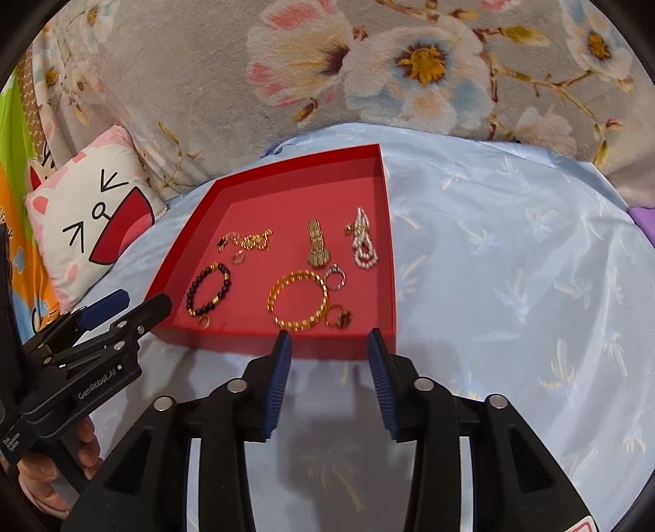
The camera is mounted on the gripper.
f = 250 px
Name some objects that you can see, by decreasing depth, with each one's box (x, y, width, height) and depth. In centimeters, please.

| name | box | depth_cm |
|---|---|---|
| red box | [147, 145, 249, 214] | 32.3 |
| gold chain jewelry | [217, 229, 55, 35] | 29.3 |
| gold ring | [231, 249, 15, 15] | 28.6 |
| gold chain jewelry | [307, 220, 23, 49] | 24.6 |
| black bead bracelet | [186, 263, 45, 54] | 24.4 |
| gold bangle bracelet | [267, 270, 62, 62] | 20.6 |
| gold ring | [325, 304, 27, 25] | 20.3 |

